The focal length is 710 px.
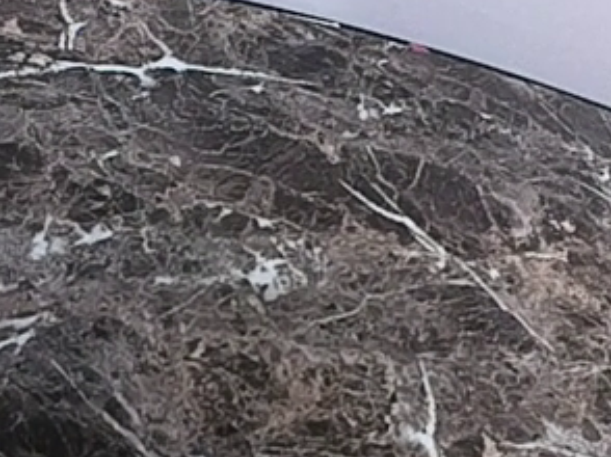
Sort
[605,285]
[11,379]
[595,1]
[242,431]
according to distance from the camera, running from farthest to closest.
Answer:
[595,1] → [605,285] → [242,431] → [11,379]

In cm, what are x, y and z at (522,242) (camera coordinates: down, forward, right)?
(0.8, 48.1, 15.1)

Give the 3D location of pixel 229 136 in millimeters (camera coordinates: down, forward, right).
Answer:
(-56, 425, -45)

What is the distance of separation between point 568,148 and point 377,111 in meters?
0.197

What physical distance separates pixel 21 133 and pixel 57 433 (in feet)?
0.556

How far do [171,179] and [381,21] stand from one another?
0.915 feet

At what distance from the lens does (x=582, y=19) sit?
610 millimetres

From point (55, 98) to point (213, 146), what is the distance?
0.096m

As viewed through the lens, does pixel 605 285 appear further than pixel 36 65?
Yes

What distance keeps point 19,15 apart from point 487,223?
33.7 cm

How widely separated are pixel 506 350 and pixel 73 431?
255 millimetres

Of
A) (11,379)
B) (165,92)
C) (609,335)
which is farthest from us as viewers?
(609,335)

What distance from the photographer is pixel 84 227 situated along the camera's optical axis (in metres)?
0.344

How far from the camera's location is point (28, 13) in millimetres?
422

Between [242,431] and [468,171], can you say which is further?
[468,171]

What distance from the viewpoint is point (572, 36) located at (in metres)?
0.624

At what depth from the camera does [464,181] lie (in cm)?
49.4

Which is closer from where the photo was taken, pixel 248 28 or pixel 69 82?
pixel 69 82

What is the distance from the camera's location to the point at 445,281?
42.5 cm

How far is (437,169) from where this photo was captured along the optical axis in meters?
0.489

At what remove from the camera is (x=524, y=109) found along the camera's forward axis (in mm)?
597

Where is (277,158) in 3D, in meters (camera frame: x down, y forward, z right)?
(-0.042, 0.429, -0.017)

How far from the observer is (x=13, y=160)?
13.84 inches
